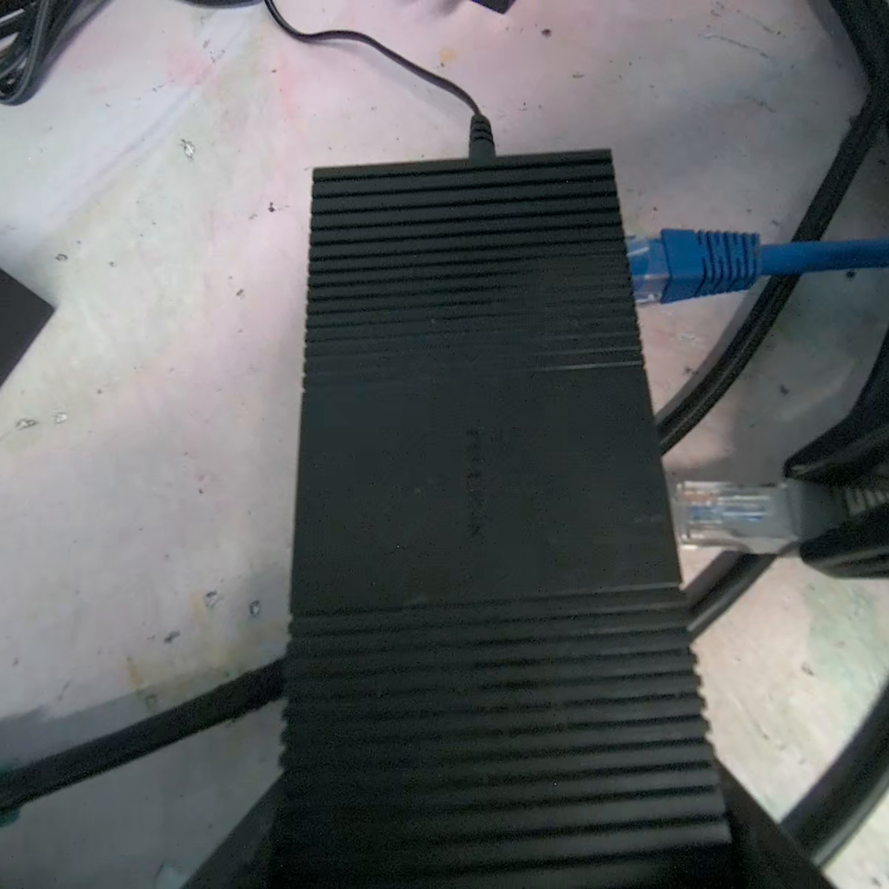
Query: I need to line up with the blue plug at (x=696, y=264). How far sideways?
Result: right 41 mm
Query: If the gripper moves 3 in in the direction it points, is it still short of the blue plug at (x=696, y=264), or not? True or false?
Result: false
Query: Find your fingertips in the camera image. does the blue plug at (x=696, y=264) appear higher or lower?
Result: higher
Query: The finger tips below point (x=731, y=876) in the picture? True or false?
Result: false
